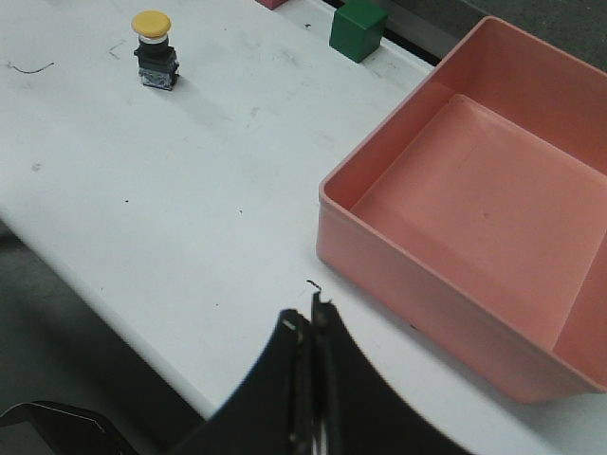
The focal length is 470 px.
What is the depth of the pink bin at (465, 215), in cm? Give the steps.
Real size ~ 30.6 cm
Opposite edges: (461, 42), (461, 359)
Size in the image = 359 - 42 = 317 px
Distance = focal length * real size / size in the image = 470 * 30.6 / 317 = 45.4 cm
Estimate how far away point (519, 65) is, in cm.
51.0
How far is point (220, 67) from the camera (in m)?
0.56
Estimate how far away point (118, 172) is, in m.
0.46
